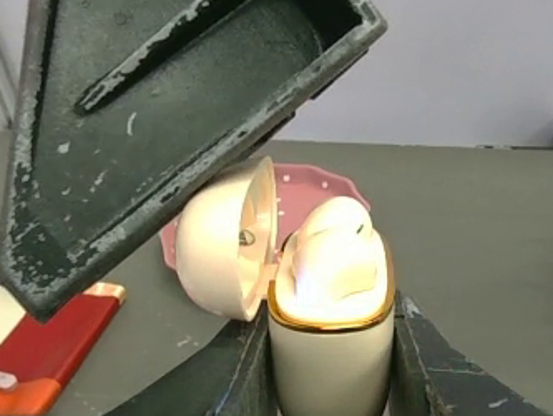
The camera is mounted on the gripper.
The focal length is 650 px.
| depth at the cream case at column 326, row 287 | 10.8 cm |
